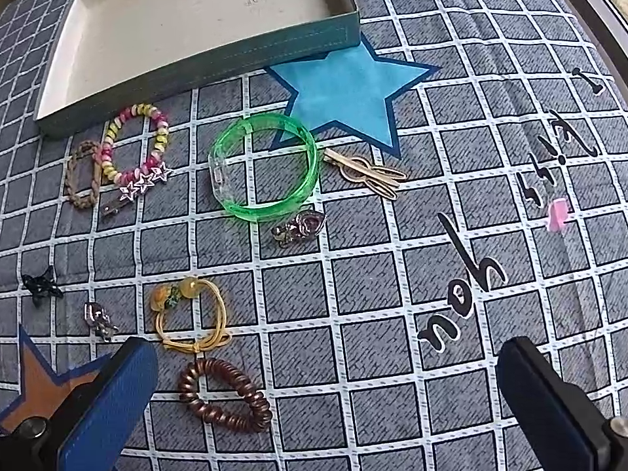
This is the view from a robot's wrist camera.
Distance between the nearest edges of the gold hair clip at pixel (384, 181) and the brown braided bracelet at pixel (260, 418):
13 cm
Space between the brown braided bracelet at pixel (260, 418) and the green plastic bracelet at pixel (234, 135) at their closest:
9 cm
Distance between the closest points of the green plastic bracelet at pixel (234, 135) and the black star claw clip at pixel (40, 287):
14 cm
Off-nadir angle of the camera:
19 deg
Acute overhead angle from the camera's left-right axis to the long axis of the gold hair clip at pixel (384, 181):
28 deg
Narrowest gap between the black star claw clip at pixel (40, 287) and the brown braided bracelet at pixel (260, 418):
13 cm
